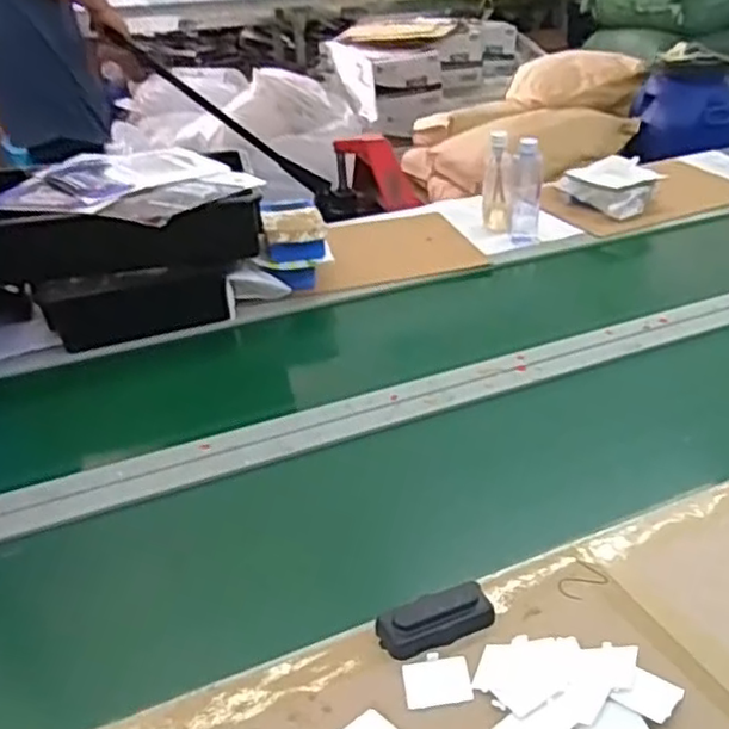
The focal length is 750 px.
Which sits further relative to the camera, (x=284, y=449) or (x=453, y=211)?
(x=453, y=211)

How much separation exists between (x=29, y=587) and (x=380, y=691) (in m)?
0.416

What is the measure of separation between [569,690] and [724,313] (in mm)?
841

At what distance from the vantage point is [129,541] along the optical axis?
0.852 m

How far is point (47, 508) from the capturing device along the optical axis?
2.886ft

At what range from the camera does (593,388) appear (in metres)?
0.967

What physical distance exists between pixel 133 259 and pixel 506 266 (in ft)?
2.160

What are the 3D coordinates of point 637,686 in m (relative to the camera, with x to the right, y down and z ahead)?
(0.228, 0.267, 0.565)

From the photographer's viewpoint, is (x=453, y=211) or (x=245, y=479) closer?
(x=245, y=479)

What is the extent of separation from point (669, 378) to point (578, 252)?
2.060 feet

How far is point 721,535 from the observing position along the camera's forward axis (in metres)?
0.764

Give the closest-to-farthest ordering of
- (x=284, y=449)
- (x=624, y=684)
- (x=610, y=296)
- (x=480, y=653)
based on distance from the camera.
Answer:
(x=624, y=684)
(x=480, y=653)
(x=284, y=449)
(x=610, y=296)

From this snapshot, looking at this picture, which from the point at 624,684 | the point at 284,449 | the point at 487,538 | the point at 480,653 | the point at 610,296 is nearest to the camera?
the point at 624,684

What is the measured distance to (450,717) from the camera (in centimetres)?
57.5

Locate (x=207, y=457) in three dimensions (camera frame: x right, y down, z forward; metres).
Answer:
(-0.184, 0.119, 0.932)

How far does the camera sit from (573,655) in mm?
605

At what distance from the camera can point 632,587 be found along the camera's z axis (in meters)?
0.694

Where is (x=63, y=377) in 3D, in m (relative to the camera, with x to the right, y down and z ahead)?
(-0.427, 0.033, 1.180)

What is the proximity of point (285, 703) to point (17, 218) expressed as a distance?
872 millimetres

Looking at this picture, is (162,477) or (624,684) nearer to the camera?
(624,684)

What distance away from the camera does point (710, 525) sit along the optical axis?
30.78 inches

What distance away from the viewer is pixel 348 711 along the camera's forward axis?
23.24 inches

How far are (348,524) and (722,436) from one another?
0.483 meters
